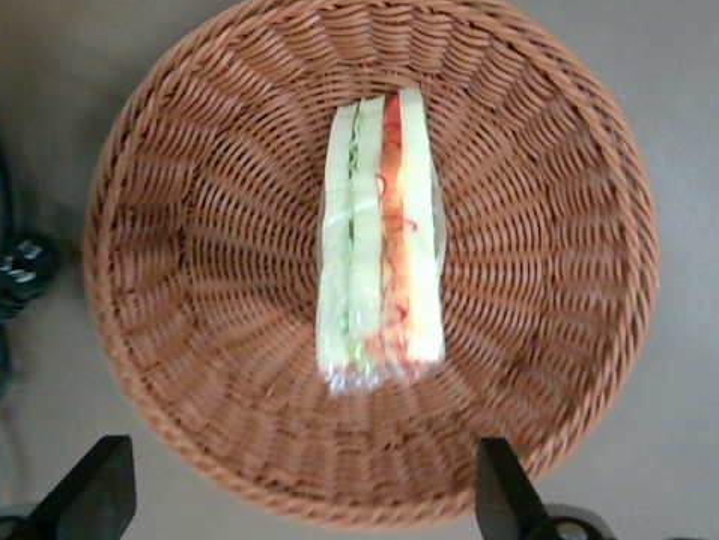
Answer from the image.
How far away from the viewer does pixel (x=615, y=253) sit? 29.9 cm or so.
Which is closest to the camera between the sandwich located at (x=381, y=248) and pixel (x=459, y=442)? It looks like the sandwich located at (x=381, y=248) is nearer.
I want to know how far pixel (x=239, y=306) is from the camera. Roughly 35.0 cm from the viewpoint.
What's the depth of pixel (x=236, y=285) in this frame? The camera is 34.7 cm from pixel (x=236, y=285).
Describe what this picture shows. A top-down view shows a plastic-wrapped sandwich in a brown wicker basket on a grey surface, with two dark gripper fingers at the bottom edge.
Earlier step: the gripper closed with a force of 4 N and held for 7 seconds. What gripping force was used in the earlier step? The gripping force was 4 N.
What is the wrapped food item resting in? It is resting in a round woven basket.
